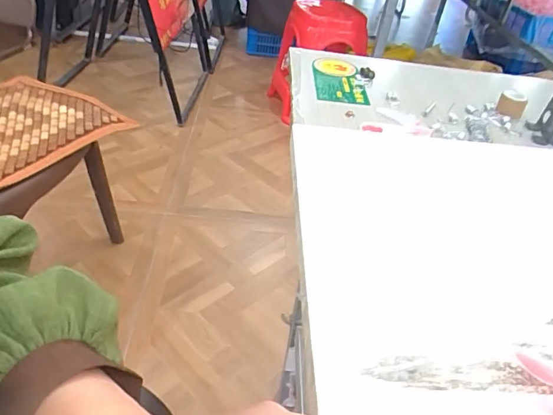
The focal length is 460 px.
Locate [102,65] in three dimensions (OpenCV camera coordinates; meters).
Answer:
(-0.827, -0.675, 2.190)

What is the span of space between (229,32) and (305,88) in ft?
7.672

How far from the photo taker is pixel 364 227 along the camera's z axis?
57.7 centimetres

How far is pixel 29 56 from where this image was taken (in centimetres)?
225.7

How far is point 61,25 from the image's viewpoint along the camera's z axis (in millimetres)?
2472

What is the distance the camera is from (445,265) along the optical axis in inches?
23.07

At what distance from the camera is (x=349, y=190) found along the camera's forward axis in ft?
1.793

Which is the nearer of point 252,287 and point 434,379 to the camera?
point 434,379

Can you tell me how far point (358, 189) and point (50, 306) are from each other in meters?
0.374

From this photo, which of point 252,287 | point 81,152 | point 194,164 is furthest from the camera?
point 194,164

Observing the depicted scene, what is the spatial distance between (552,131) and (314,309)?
0.372 meters

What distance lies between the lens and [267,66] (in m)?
2.393

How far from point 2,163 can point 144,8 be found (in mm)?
1041

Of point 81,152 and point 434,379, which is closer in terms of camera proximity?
point 434,379

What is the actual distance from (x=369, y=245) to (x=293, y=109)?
196 mm

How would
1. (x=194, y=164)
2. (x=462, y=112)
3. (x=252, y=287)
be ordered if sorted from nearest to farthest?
(x=462, y=112) → (x=252, y=287) → (x=194, y=164)

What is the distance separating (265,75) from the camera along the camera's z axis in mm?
2325

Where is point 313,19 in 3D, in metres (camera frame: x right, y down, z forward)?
(0.146, -0.745, 1.824)

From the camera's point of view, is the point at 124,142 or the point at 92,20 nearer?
the point at 124,142

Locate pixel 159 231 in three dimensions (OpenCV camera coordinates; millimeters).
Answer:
(-370, 76, 1455)

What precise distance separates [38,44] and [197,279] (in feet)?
5.665

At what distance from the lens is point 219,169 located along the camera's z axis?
1.703 meters

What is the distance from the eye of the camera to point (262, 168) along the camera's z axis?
1.742 metres
